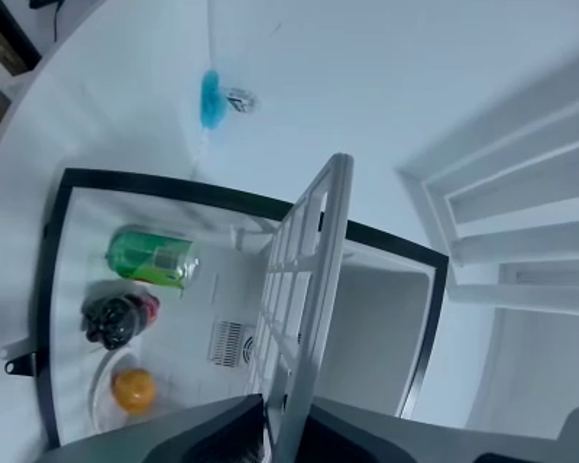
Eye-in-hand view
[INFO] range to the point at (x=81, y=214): 17.4 cm
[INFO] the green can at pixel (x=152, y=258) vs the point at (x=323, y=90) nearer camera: The green can at pixel (x=152, y=258)
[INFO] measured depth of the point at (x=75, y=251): 17.1 cm
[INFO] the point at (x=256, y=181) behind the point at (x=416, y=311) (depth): 51.3 cm
